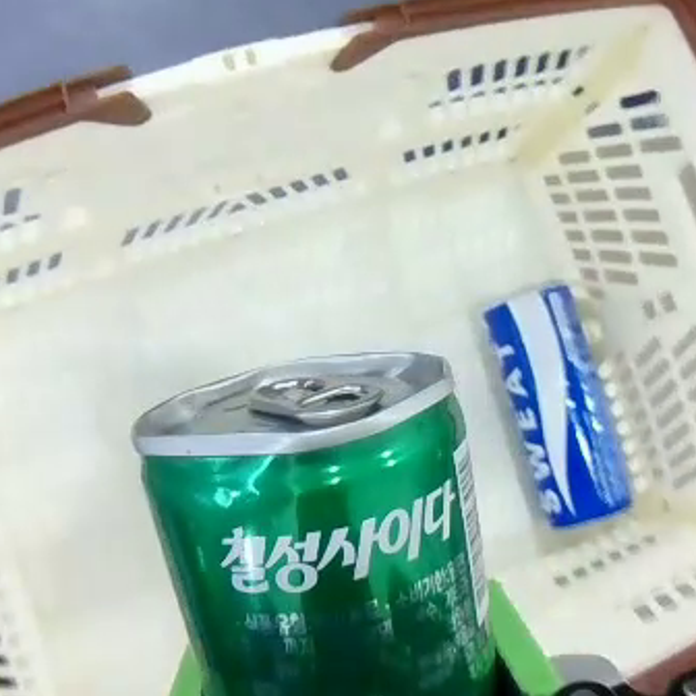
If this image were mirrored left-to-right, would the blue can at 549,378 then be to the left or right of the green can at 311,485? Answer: Left.
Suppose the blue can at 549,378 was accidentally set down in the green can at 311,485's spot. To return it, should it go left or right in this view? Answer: Right.
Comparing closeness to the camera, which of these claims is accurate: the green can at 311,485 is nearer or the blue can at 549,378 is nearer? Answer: The green can is nearer.
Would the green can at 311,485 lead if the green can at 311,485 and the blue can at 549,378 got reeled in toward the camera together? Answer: Yes.
